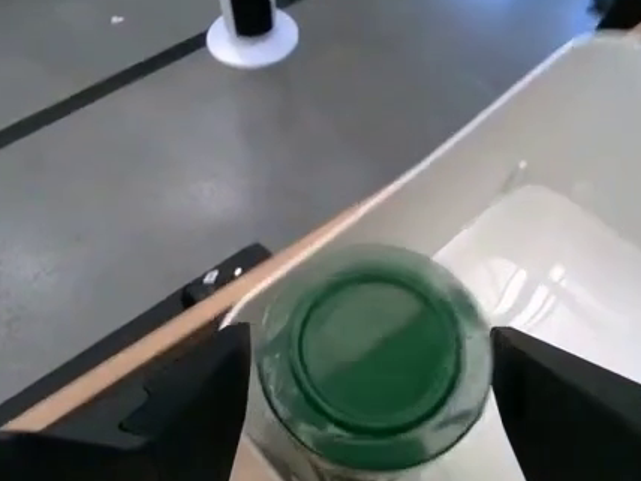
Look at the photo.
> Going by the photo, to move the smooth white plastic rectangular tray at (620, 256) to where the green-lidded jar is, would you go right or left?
left
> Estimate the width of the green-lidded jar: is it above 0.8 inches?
yes
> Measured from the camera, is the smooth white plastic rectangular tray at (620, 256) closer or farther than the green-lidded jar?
farther
